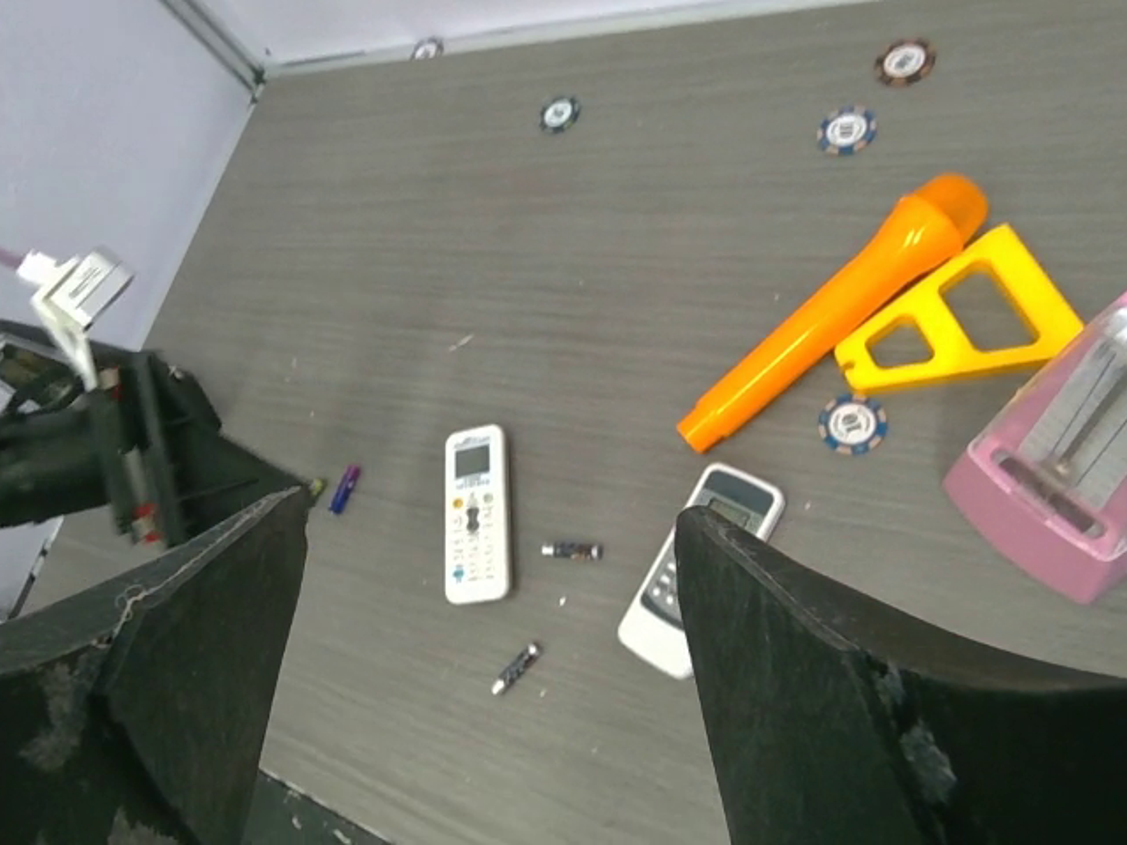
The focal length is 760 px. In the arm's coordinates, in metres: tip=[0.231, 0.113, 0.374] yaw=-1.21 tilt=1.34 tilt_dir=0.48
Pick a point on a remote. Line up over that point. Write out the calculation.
Remote: at (474, 448)
Going straight down, the gripper lands at: (779, 685)
Offset right in the image ≈ -0.195 m
Offset up in the image ≈ 0.178 m
Image right, in the arm's axes = (cos(yaw), sin(yaw)) = (cos(-1.21), sin(-1.21)) = (0.353, -0.936)
Image up, in the arm's axes = (-sin(yaw), cos(yaw)) = (0.936, 0.353)
Move = offset right × image right + offset up × image up = -0.195 × (0.353, -0.936) + 0.178 × (0.936, 0.353) = (0.098, 0.245) m
Target = tip + move = (0.231, 0.113) + (0.098, 0.245) = (0.329, 0.358) m
Length of the move = √(0.098² + 0.245²) = 0.264 m
Lined up before moving (within 0.02 m)? 0.264 ≥ 0.02, so no
